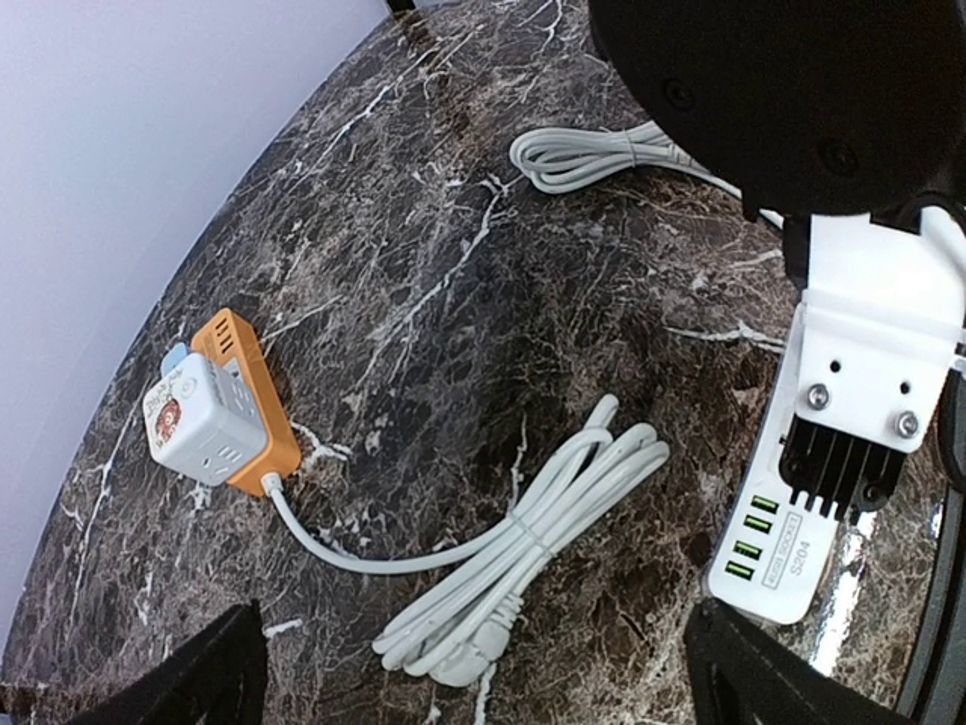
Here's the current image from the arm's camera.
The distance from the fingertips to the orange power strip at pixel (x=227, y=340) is 35.2 centimeters.
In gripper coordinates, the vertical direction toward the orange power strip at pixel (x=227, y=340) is down.
